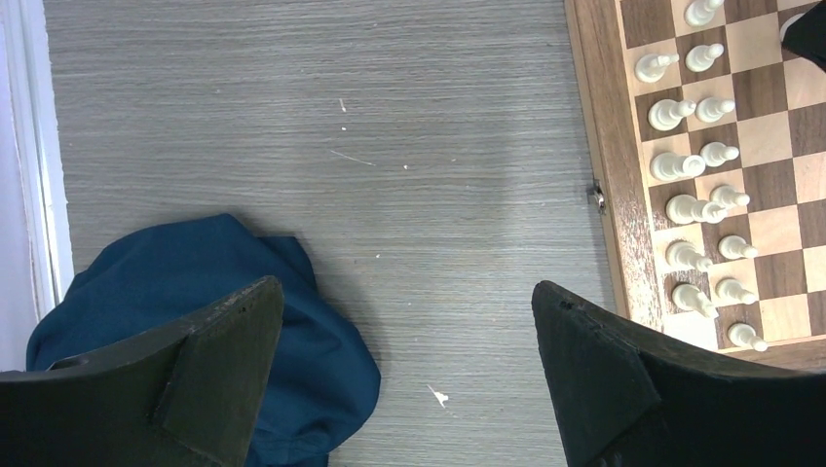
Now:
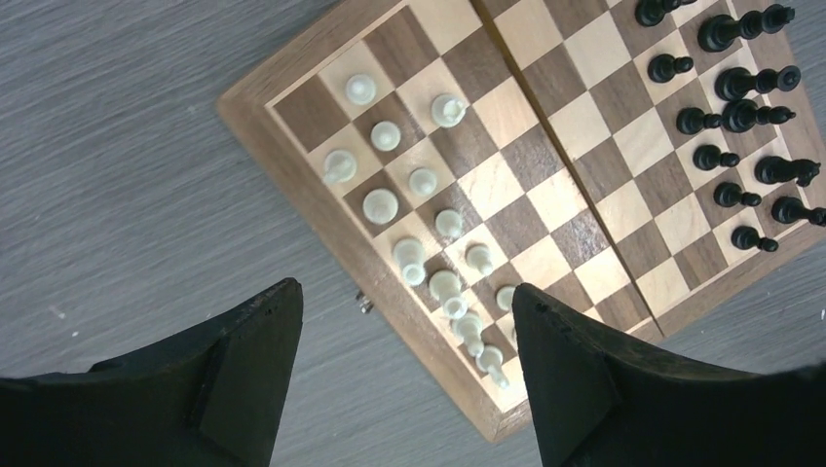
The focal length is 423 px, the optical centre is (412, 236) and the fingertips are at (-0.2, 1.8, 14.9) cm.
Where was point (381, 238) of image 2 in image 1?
[648, 145]
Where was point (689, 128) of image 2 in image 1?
out of view
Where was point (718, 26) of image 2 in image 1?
out of view
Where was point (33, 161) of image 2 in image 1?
out of view
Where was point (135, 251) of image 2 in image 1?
[429, 82]
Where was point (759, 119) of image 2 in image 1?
out of view
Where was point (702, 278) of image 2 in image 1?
out of view
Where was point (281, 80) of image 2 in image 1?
out of view
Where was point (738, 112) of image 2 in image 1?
out of view
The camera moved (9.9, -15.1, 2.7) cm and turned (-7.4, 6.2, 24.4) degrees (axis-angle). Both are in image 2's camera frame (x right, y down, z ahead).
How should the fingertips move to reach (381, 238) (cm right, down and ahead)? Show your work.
Match in image 1: (648, 145)
Lens distortion: small
Without the rotation = (648, 145) rotated by (7.4, -6.2, -24.4) degrees = (534, 11)
Parallax in y = 11 - 238 = -227 px
Pixels from centre = 11 - 236 = -225 px
Depth = (focal length * move down - pixels from centre * move ahead) / parallax = (423 * (-15.1) - (-225) * 2.7) / (-227) = (-6387.3 - (-607.5)) / (-227) = -5779.8 / (-227) = 25.5 cm
Right of the camera = (x - centre x) * depth / focal length = (381 - 412) * 25.5 / 423 = -1.9 cm
Down from the camera = (y - centre y) * depth / focal length = (238 - 236) * 25.5 / 423 = 0.1 cm
From the fingertips = (right, down, depth) - fingertips = (-1.9, 0.1, 25.5) - (-0.2, 1.8, 14.9) = (-1.7, -1.7, 10.6) cm
Between the fingers? no
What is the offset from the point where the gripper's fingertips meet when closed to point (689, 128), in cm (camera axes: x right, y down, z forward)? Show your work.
Match in image 1: out of view, so can't triangulate
Depth by eye ≈ 24.3 cm
Right of the camera ≈ 16.1 cm
Down from the camera ≈ -6.3 cm
From the fingertips = (right, down, depth) - fingertips = (16.1, -6.3, 24.3) - (-0.2, 1.8, 14.9) = (16.3, -8.1, 9.4) cm
Between the fingers? no
